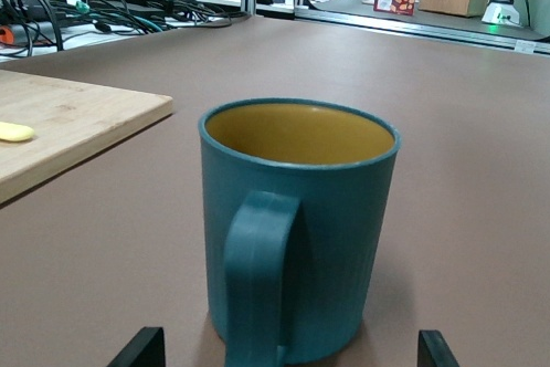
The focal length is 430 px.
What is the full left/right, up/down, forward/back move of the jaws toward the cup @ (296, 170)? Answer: 0.3 cm to the right / 6.5 cm up / 1.7 cm back
